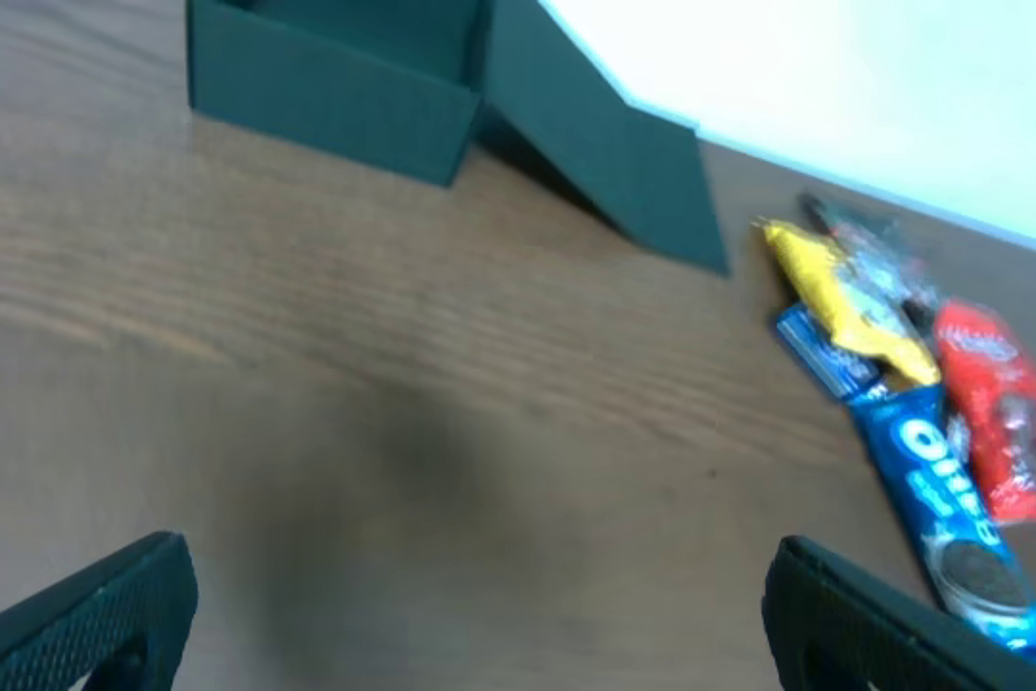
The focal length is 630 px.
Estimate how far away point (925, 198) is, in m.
0.697
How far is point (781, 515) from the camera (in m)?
0.387
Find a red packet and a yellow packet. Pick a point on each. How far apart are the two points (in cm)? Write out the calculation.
Red packet: at (1000, 392), depth ≈ 45.4 cm
Yellow packet: at (868, 327), depth ≈ 45.2 cm
Difference across the image ≈ 11.1 cm
Depth difference = 45.4 - 45.2 = 0.2 cm
Total distance = √(difference across the image² + depth difference²) = √(11.1² + 0.2²) = 11.1 cm
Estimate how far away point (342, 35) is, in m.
0.507
